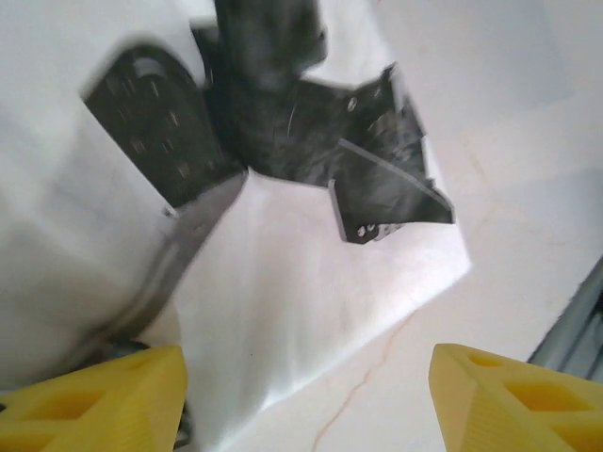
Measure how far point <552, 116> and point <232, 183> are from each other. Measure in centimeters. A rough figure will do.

26 cm.

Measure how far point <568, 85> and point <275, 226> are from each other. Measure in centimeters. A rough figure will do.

29 cm.

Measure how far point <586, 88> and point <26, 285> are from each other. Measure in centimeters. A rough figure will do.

39 cm.

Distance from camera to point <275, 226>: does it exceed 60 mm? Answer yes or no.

Yes.

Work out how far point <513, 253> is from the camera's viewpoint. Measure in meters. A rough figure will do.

0.22 m.

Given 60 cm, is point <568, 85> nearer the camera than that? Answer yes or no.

Yes.

